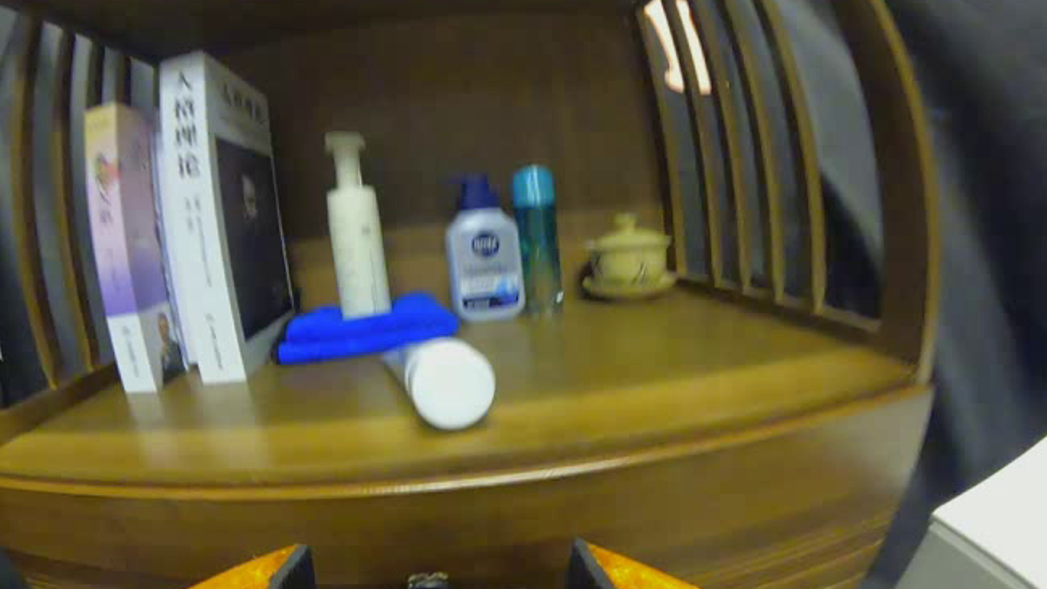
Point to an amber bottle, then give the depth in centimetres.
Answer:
can't see any amber bottle
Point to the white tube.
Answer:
(442, 378)
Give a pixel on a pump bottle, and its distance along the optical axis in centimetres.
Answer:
(357, 229), 41.8 cm
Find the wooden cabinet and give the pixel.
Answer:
(437, 504)
